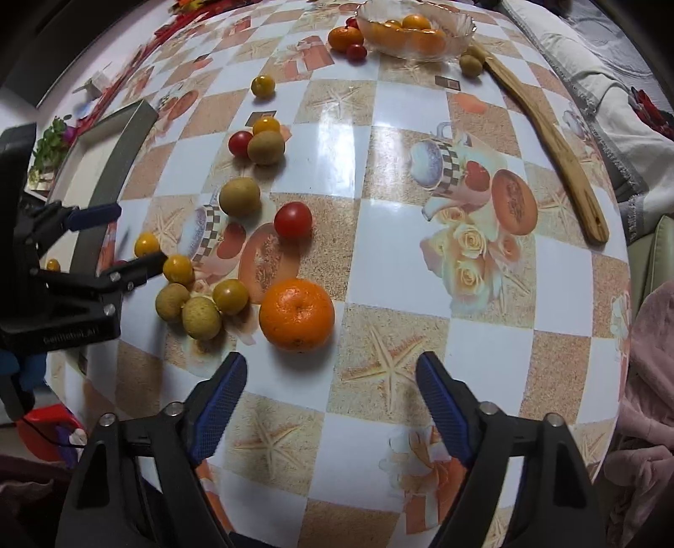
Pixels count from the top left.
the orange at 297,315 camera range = 12.0 cm
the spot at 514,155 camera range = 14.8 cm
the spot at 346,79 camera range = 18.1 cm
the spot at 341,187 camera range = 16.1 cm
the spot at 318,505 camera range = 12.7 cm
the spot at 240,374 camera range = 10.2 cm
